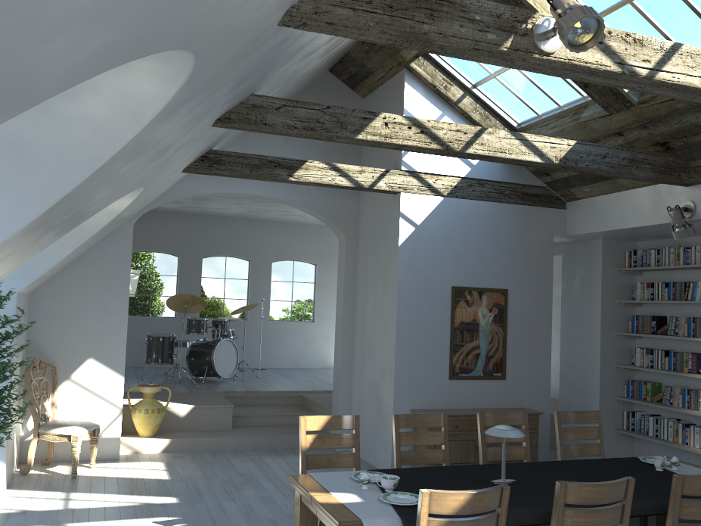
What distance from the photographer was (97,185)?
3.64 metres

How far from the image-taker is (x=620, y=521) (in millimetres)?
3451

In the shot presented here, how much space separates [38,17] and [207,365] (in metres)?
9.70

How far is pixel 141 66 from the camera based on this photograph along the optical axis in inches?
104

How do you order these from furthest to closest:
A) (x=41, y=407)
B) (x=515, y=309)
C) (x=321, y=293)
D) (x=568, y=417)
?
(x=321, y=293), (x=515, y=309), (x=41, y=407), (x=568, y=417)

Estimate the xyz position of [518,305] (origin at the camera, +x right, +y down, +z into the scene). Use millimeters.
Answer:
(1966, 496, 7876)

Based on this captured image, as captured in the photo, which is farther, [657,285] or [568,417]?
[657,285]

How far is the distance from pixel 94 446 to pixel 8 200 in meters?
4.60

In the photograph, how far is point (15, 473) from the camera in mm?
6714

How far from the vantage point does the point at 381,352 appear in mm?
7654

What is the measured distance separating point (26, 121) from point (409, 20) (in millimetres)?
1783

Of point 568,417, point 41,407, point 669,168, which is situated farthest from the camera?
point 41,407

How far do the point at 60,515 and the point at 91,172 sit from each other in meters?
3.61

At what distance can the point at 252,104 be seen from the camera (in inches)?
191

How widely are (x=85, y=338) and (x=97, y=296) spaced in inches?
19.0

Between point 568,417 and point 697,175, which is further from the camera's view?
point 697,175

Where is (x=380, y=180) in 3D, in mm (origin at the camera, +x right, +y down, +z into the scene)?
(331, -903, 7355)

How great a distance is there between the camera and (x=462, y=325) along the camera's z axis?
7605 millimetres

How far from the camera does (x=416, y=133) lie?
532cm

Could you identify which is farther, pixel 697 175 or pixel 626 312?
pixel 626 312

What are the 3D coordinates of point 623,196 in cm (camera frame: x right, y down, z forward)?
(296, -72, 730)

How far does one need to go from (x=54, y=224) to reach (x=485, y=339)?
5.17 m

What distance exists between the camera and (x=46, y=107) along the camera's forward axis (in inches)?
114
